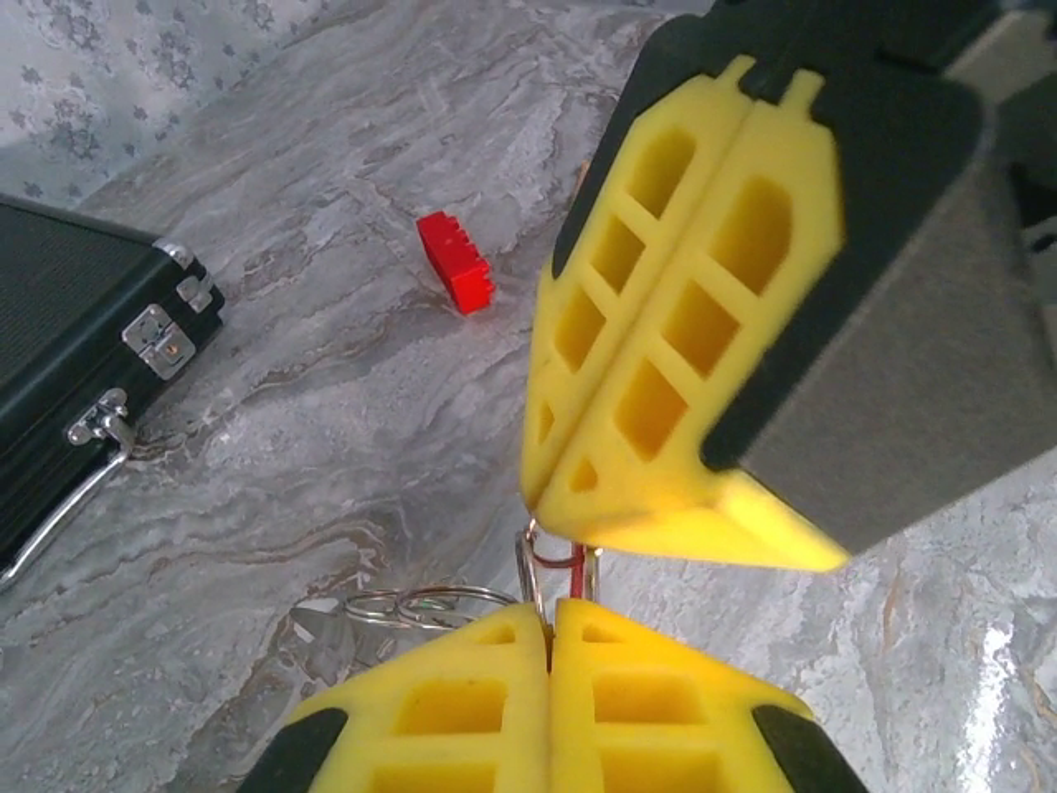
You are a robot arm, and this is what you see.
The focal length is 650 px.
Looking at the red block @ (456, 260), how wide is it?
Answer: 2.7 centimeters
